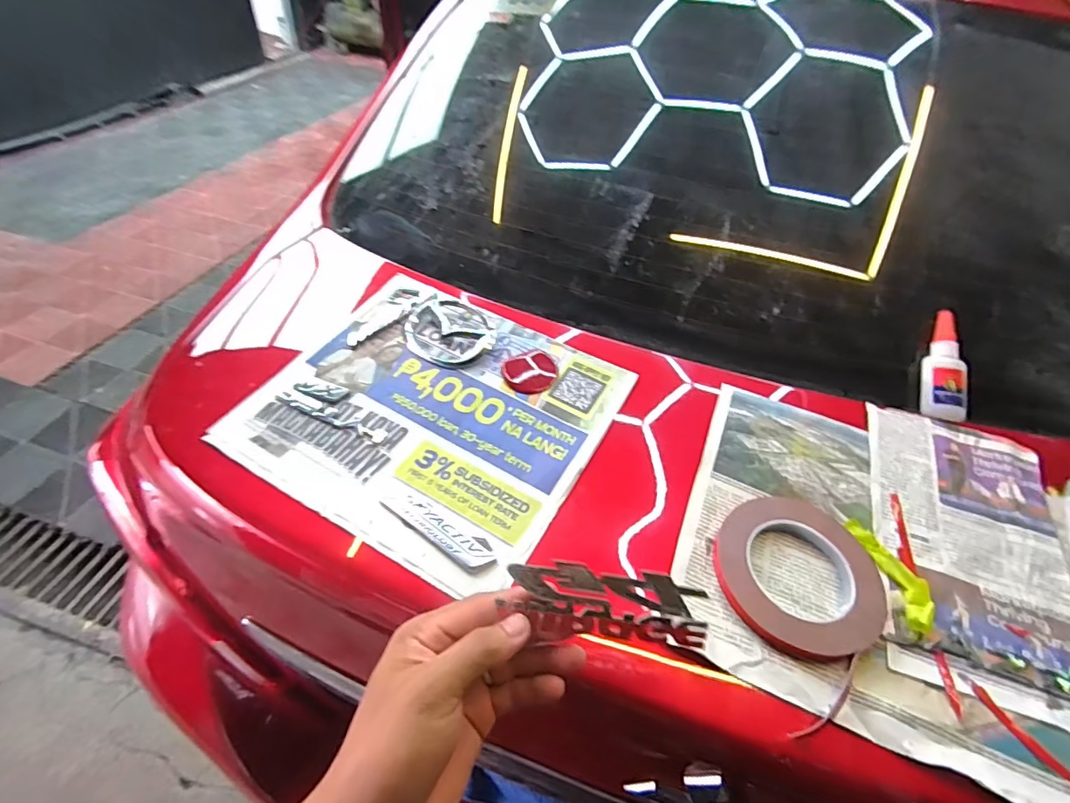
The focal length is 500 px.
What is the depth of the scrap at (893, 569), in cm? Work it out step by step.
Edges: (852, 519), (924, 640)
Real span ≈ 11.0 cm
Apparent span = √((924 - 852)² + (640 - 519)²) = 141 px
Depth = focal length · real span / apparent span = 500 · 11.0 / 141 = 39.0 cm
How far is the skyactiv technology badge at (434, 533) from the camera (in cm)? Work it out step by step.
Edges: (393, 495), (490, 566)
Real span ≈ 9.6 cm
Apparent span = √((490 - 393)² + (566 - 495)²) = 120 px
Depth = focal length · real span / apparent span = 500 · 9.6 / 120 = 40.0 cm
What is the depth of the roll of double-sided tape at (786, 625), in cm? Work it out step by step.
Edges: (738, 505), (836, 713)
Real span ≈ 17.6 cm
Apparent span = √((836 - 738)² + (713 - 505)²) = 230 px
Depth = focal length · real span / apparent span = 500 · 17.6 / 230 = 38.3 cm
